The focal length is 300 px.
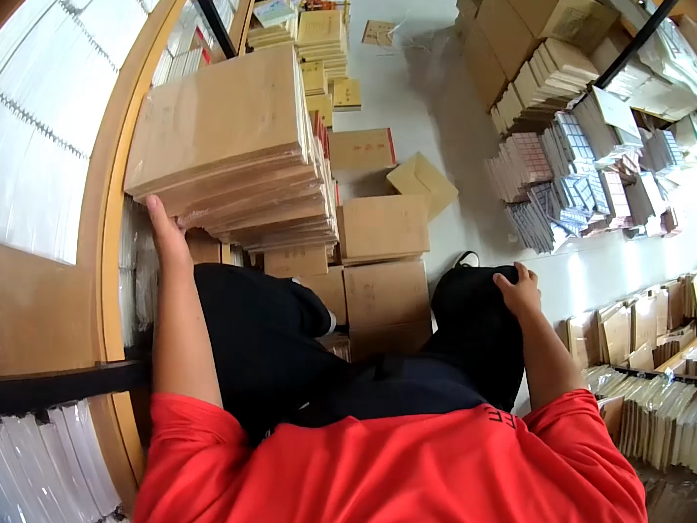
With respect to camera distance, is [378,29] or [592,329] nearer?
[592,329]

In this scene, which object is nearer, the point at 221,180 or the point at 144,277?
the point at 221,180

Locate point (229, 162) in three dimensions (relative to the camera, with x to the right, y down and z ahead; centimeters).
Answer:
(-14.6, -12.1, 33.7)

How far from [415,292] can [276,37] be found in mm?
1100

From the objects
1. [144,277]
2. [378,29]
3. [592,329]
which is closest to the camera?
[144,277]

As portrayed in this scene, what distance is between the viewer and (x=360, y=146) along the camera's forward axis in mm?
1133

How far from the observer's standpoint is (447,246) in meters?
1.15

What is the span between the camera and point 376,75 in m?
1.38

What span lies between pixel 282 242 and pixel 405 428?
1.984 ft

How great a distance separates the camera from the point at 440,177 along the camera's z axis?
115.3cm

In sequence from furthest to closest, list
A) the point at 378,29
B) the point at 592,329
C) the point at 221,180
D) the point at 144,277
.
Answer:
the point at 378,29 > the point at 592,329 > the point at 144,277 > the point at 221,180

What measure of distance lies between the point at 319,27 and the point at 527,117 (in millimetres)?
987

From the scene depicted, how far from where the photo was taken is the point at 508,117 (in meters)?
1.10

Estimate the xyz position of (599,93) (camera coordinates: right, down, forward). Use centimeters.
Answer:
(94.6, -62.8, 70.7)

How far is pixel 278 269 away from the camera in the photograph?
88.7cm

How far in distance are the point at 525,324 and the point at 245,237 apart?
2.230ft

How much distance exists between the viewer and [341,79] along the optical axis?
1272 mm

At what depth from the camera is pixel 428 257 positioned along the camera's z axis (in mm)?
1131

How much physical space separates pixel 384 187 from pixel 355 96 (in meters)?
0.52

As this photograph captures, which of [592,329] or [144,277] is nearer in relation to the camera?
[144,277]

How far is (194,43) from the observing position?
62.2cm

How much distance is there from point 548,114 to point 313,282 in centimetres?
117.2

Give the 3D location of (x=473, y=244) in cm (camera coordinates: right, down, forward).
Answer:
(51.0, -6.8, 116.1)
